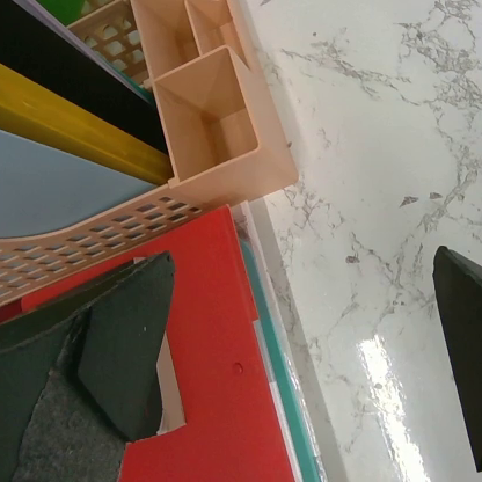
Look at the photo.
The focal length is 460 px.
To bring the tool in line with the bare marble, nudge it right.
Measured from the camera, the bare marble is 0.355 m away.
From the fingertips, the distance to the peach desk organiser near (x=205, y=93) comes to 0.248 m.
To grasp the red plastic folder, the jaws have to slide left.
